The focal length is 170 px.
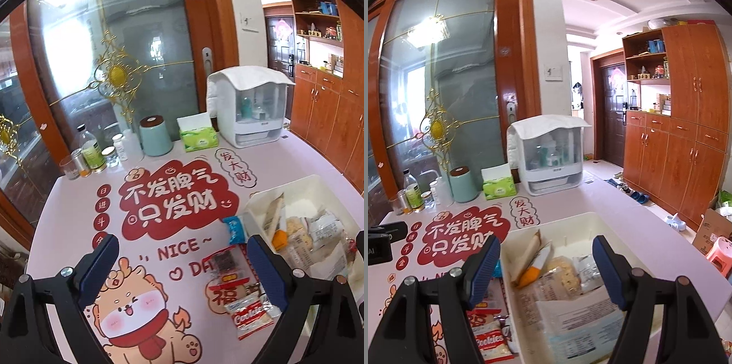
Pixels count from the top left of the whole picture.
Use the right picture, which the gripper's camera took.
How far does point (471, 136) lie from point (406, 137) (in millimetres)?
339

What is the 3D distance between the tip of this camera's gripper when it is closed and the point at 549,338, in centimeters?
17.0

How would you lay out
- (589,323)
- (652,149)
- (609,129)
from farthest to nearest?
(609,129), (652,149), (589,323)

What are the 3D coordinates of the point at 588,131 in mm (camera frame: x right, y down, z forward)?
(780, -1025, 3321)

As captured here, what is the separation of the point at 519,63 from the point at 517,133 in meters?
0.367

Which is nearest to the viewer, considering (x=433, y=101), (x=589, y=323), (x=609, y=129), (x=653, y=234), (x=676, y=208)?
(x=589, y=323)

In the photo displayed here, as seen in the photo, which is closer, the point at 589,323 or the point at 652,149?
the point at 589,323

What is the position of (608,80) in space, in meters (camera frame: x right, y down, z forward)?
(1.107, -1.925, 2.695)

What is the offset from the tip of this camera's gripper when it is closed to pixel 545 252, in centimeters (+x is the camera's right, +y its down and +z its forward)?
(-0.7, 11.1, 22.9)

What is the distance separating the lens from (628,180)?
2.246 m

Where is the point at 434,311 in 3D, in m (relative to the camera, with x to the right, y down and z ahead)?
(-0.253, 0.279, 0.228)

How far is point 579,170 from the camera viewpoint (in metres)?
0.696

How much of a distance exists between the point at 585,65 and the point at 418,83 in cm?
319.1

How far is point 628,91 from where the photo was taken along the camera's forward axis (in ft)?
7.645

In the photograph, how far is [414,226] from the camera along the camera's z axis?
50.9cm

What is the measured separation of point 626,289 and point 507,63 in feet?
2.711

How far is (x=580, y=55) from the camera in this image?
2665 millimetres

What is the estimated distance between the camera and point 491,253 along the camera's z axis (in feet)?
0.312

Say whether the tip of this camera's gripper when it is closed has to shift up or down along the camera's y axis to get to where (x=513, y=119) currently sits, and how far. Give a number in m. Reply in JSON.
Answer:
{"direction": "up", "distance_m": 0.328}

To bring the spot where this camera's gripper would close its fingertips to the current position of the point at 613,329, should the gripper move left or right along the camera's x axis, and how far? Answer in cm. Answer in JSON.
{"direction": "right", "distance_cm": 9.8}

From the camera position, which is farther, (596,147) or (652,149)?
(596,147)

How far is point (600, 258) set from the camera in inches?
3.80

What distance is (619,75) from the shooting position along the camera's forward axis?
2.399 m

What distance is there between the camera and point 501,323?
0.222 m

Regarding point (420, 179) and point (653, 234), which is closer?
point (653, 234)

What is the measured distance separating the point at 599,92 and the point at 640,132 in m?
1.553

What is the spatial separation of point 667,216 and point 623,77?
2.290 metres
